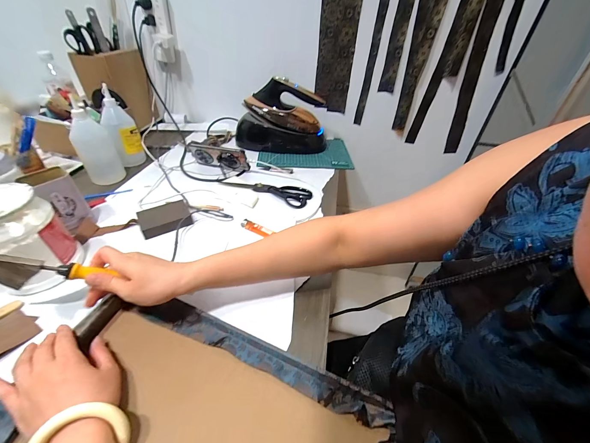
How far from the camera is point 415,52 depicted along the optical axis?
30.38 inches

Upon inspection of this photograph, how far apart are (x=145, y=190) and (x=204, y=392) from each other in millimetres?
505

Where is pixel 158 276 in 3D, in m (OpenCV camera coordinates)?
(-0.174, 0.069, 0.319)

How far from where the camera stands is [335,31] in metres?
0.777

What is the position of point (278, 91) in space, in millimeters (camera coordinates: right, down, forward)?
(-50, -394, 760)

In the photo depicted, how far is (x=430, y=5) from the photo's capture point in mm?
710

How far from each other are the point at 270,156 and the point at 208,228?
377 millimetres

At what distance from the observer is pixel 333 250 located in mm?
356

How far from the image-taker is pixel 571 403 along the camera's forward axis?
0.404 ft

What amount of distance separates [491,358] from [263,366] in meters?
0.259

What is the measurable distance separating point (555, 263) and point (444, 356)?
0.330 ft

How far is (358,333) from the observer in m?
1.110

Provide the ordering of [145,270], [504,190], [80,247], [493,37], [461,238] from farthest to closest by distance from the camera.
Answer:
1. [493,37]
2. [80,247]
3. [145,270]
4. [461,238]
5. [504,190]

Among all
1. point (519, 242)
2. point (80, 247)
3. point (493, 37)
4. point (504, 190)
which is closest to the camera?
point (519, 242)

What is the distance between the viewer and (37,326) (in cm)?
36.1

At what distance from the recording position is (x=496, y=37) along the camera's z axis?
0.714m

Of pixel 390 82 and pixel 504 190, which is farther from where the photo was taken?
pixel 390 82

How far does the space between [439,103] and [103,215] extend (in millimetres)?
1024

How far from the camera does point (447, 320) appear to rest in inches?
9.01

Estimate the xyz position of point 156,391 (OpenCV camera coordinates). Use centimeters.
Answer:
(-16.9, 20.7, 30.5)

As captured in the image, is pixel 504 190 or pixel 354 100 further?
pixel 354 100

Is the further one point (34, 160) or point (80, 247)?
point (34, 160)

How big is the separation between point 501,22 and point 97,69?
1.167m
